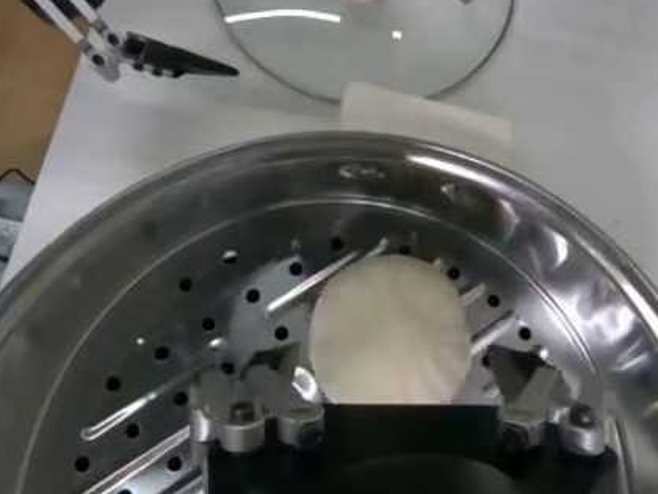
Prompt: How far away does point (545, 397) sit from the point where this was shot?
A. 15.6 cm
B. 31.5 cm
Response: A. 15.6 cm

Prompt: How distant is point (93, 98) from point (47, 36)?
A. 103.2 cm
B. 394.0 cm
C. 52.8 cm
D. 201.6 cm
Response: A. 103.2 cm

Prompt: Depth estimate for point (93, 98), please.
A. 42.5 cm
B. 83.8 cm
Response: A. 42.5 cm

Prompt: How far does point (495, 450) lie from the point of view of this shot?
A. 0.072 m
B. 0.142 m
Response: B. 0.142 m

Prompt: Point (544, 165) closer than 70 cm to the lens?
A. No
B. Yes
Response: B. Yes

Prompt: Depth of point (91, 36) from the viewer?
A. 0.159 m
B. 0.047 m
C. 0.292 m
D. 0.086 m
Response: C. 0.292 m

